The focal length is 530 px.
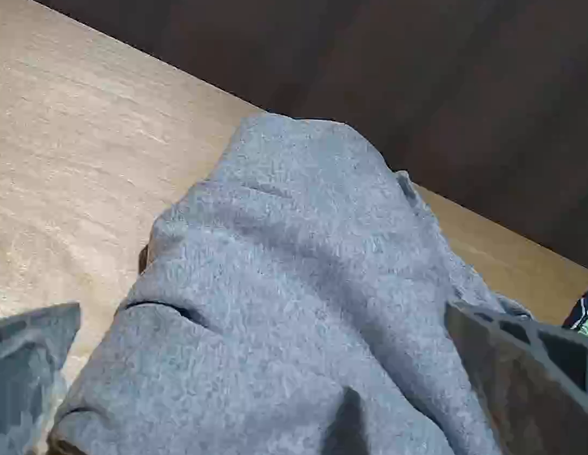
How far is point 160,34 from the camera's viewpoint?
0.84 m

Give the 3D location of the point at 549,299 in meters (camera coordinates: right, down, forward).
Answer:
(0.179, 0.052, 0.368)

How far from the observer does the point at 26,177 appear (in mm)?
210

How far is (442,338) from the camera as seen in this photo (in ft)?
0.66

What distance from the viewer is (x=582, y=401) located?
75 millimetres

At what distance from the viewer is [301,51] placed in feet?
2.81

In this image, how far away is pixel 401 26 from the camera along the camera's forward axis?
0.82 meters

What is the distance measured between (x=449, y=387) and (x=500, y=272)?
7.48 inches

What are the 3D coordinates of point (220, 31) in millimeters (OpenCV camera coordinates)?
(-120, -322, 835)

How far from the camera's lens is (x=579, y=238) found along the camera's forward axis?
1104 millimetres

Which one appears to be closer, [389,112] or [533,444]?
[533,444]

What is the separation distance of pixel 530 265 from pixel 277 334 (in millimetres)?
277

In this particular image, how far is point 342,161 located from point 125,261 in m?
0.12

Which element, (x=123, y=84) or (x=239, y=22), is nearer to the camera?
(x=123, y=84)

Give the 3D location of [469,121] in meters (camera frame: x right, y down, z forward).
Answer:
(0.318, -0.186, 0.930)

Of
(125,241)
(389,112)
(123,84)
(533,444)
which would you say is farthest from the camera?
(389,112)

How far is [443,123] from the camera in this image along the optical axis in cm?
93.8

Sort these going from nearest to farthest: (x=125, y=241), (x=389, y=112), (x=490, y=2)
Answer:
1. (x=125, y=241)
2. (x=490, y=2)
3. (x=389, y=112)

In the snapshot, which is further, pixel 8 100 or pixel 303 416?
pixel 8 100

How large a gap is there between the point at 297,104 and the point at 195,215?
2.483 feet

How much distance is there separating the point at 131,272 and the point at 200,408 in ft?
0.29

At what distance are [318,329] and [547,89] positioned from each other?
0.84 metres

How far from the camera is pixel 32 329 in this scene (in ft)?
0.30
